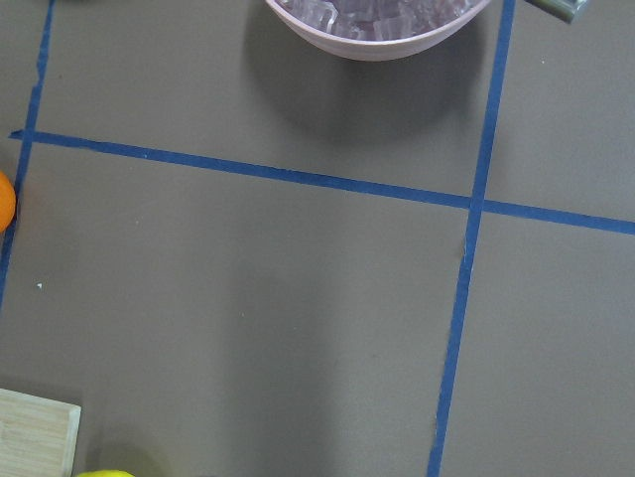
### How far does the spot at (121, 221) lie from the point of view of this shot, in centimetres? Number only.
41.2

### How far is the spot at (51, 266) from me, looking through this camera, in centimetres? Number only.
41.5

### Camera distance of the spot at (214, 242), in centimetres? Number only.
40.5

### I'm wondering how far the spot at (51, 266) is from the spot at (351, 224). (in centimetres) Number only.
27.5

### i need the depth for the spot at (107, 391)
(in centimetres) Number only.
40.8

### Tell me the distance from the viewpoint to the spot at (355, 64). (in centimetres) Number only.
40.0

